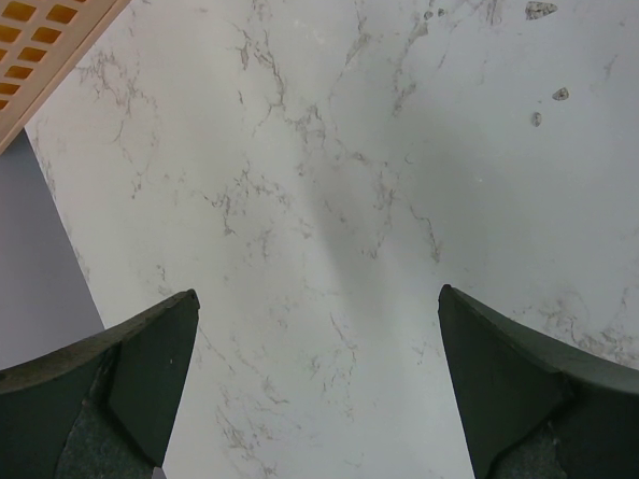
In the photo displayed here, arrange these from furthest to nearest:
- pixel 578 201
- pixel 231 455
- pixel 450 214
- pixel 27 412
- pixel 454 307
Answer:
pixel 231 455
pixel 450 214
pixel 578 201
pixel 454 307
pixel 27 412

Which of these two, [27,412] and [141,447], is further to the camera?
[141,447]

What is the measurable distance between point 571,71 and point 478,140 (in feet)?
0.136

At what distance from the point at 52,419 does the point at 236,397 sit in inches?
8.85

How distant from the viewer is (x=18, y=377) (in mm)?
73

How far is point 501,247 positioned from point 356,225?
70 millimetres

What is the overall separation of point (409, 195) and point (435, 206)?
0.013 m

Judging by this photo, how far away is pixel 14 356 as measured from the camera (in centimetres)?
32.6

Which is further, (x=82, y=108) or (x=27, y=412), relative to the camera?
(x=82, y=108)

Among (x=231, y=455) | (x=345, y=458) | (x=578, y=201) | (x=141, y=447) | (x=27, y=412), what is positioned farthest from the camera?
(x=231, y=455)

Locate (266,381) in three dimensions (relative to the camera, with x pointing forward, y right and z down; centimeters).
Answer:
(26.4, -3.4, 9.0)

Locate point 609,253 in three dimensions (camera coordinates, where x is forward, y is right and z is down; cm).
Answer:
(16.5, 11.5, 0.6)

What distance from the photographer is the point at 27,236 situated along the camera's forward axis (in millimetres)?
363

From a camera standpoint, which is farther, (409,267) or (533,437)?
(409,267)

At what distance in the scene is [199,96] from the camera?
0.249 meters

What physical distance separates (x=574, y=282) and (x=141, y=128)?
10.33 inches

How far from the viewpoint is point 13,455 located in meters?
0.061

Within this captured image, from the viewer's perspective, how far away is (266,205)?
0.788 ft

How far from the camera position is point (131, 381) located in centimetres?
9.6

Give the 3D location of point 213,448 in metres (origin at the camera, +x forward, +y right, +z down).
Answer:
(0.300, -0.076, 0.151)

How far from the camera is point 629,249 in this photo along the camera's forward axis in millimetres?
162

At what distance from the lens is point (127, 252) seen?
12.08 inches

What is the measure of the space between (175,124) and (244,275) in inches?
4.05
